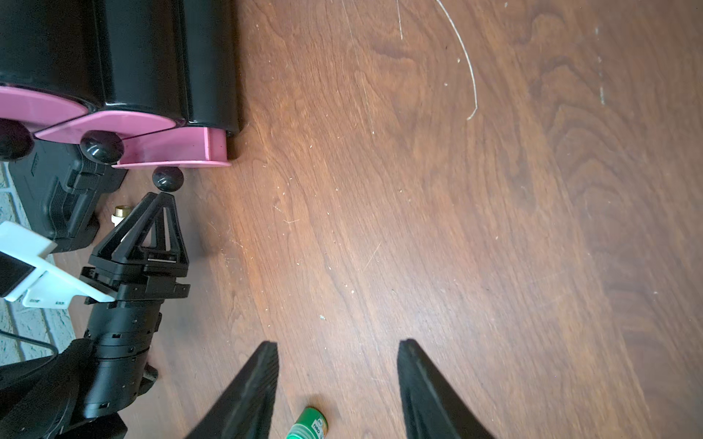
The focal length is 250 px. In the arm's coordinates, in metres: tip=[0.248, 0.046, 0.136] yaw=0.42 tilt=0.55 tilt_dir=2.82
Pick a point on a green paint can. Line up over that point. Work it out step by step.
Green paint can: at (311, 421)
Spot straight below the gripper: (404, 267)
Gap right in the picture ≈ -0.088 m
Gap up in the picture ≈ -0.162 m
Picture right, in the arm's axes = (cos(yaw), sin(yaw)) = (cos(0.42), sin(0.42)) = (0.913, 0.408)
Picture up, in the arm's axes = (-sin(yaw), cos(yaw)) = (-0.408, 0.913)
Move = gap right × picture right + gap up × picture up = -0.088 × (0.913, 0.408) + (-0.162) × (-0.408, 0.913) = (-0.014, -0.184) m
New position = tip + move = (0.248, 0.046) + (-0.014, -0.184) = (0.234, -0.138) m
Length of the move = √((-0.014)² + (-0.184)²) = 0.185 m
Lined up before moving (within 0.02 m)? 0.185 ≥ 0.02, so no
